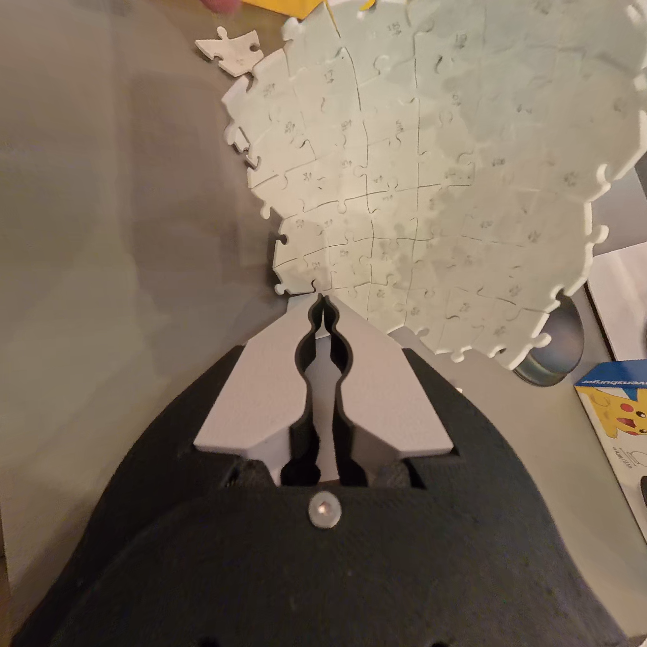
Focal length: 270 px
- Which object lies further away from the lens, the surface at (x=321, y=33) or the surface at (x=56, y=440)?
- The surface at (x=56, y=440)
- Kindly provide the distance between the surface at (x=606, y=93) and the surface at (x=322, y=244). (in cm)
- About 9.8 cm
- How much is the distance from the surface at (x=56, y=440) to the surface at (x=71, y=225) (cm)?
- About 9.4 cm
- What is the depth value of the surface at (x=71, y=225) (cm)?
- About 12.5 cm
- Which is closer to where the photo was taken from, the surface at (x=315, y=51) or the surface at (x=322, y=244)?
- The surface at (x=315, y=51)
- Range to the surface at (x=606, y=93) (cm)?
- About 6.7 cm
- does the camera sit more than 6 cm from the surface at (x=284, y=350)
Answer yes or no.
- Yes
- how far apart the surface at (x=284, y=350) and the surface at (x=321, y=33)
(in cm)
- About 9.7 cm
